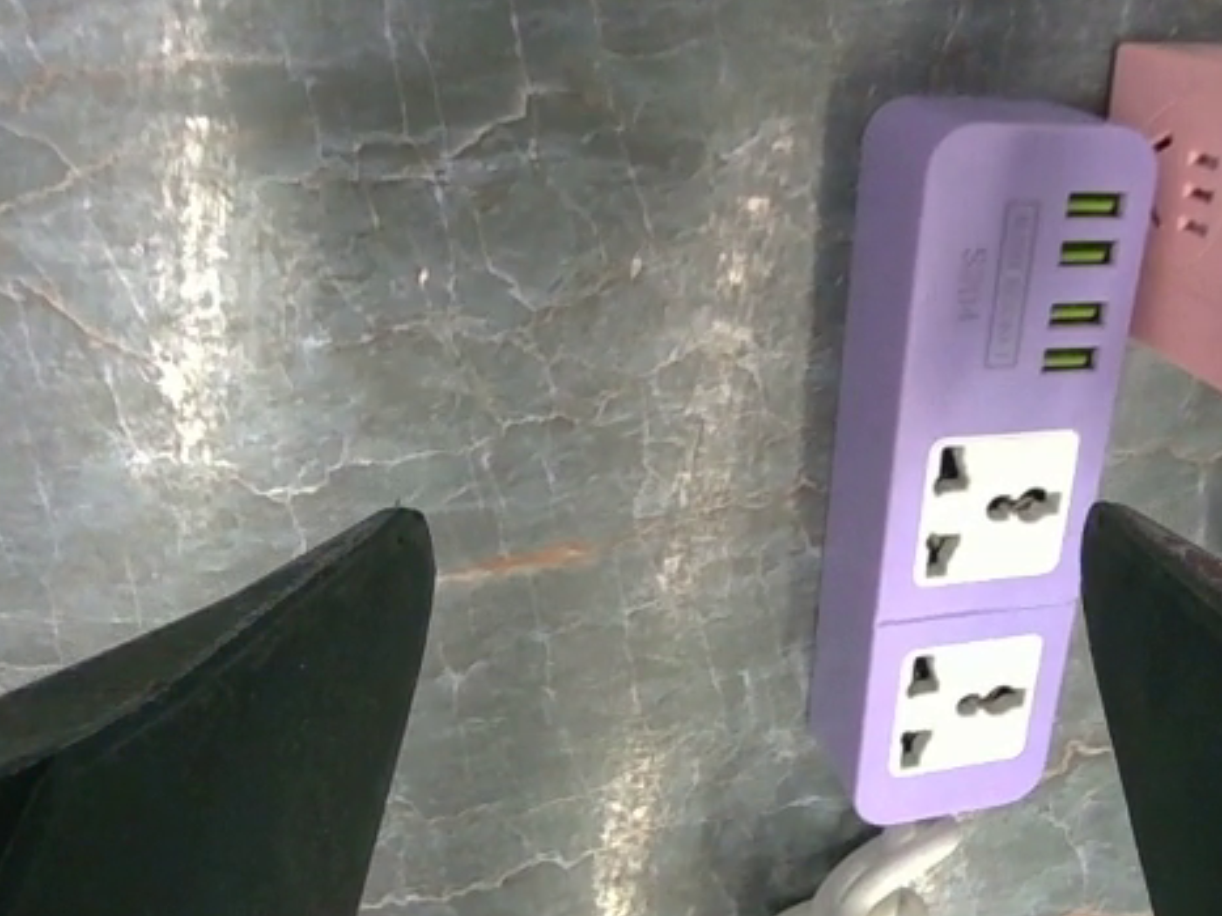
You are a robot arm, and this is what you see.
(1) Could the gripper sweep through the whole right half of the photo and hit the purple power strip?
Solution: yes
(2) With x growing to the right, is centre_x minus the purple power strip's x greater than zero?
Solution: no
